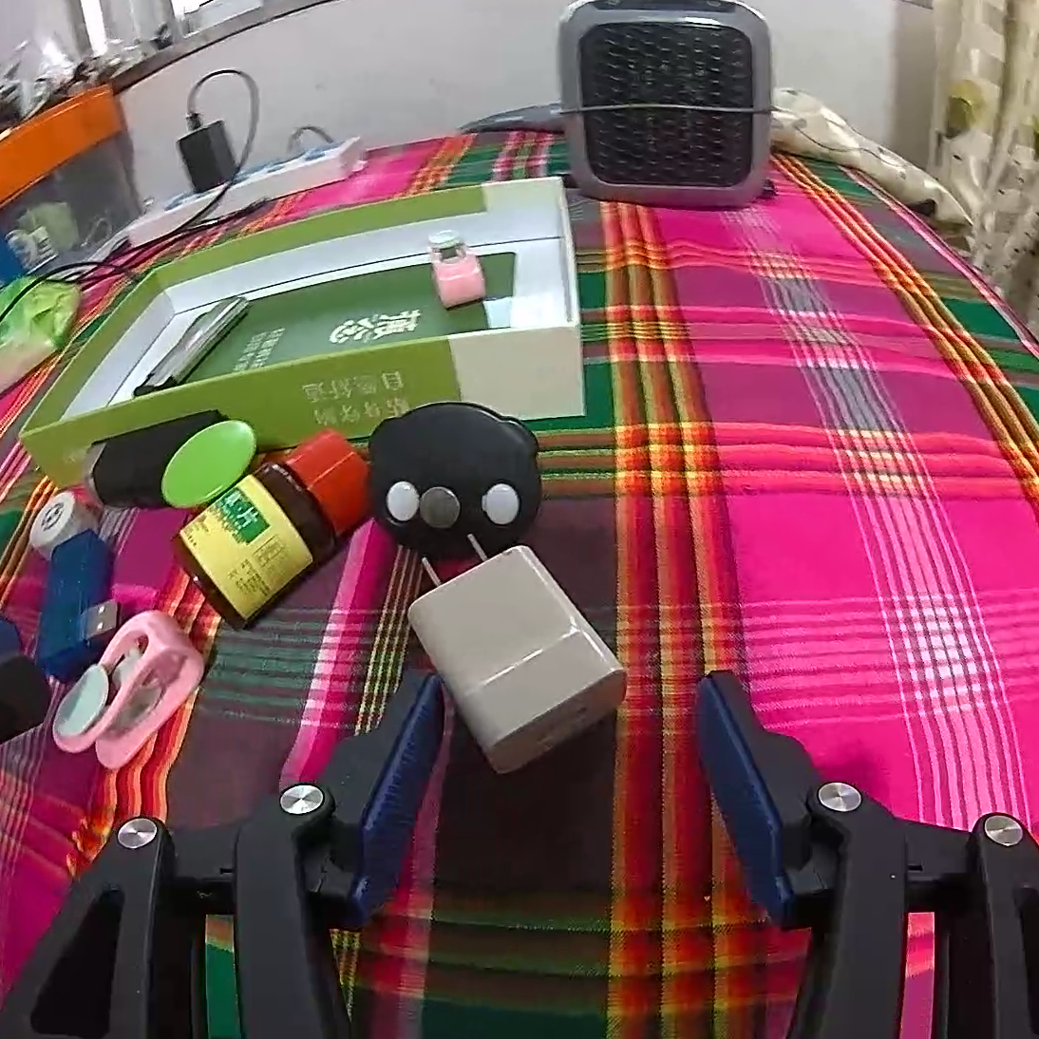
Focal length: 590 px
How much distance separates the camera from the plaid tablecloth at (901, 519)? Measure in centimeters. I'd say 15.1 cm.
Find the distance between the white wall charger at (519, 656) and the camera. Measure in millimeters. About 114 mm.
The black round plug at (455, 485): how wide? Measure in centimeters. Something like 4.6 cm.
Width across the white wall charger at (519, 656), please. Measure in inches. 1.2 in wide.
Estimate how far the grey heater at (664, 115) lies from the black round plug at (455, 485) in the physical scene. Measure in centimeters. About 24.9 cm.
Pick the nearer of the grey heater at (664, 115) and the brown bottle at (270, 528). Closer: the brown bottle
